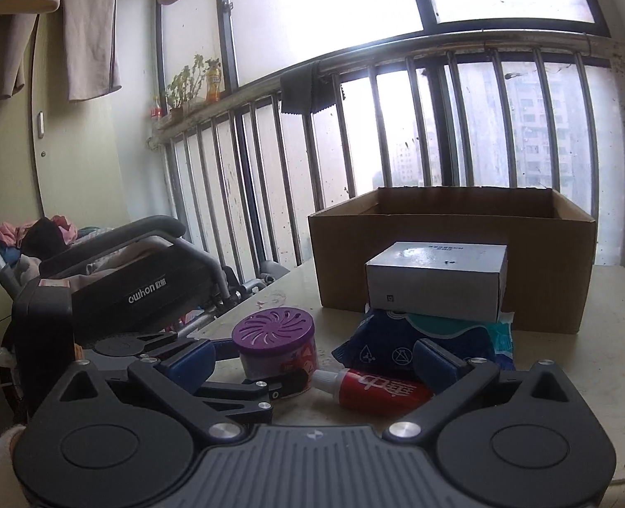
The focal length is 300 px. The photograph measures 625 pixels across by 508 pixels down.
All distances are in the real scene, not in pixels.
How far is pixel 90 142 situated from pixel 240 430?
3.660ft

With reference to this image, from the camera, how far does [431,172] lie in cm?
71.6

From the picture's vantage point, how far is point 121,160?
119.4 cm

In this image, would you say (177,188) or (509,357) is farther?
(177,188)

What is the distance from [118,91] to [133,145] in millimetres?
299

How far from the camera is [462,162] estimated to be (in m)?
0.68

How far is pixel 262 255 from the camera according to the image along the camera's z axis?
117.7cm

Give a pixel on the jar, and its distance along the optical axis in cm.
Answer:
(276, 343), 19.5 cm

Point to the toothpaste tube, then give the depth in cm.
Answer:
(376, 389), 17.0 cm

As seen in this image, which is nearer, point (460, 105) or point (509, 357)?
point (509, 357)

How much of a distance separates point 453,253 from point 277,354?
0.436 feet

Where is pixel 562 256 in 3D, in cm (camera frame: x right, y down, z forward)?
(19.7, 0.0, 18.5)

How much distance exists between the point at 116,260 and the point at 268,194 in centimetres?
66.7

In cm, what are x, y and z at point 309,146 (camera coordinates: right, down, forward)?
(-1.0, -31.4, 86.7)

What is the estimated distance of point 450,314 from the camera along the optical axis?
0.556ft

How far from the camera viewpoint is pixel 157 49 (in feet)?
3.97

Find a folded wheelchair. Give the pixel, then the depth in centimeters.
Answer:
(123, 287), 42.5 centimeters

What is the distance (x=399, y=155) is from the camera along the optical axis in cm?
75.8

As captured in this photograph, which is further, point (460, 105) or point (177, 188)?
point (177, 188)

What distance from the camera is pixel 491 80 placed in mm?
555
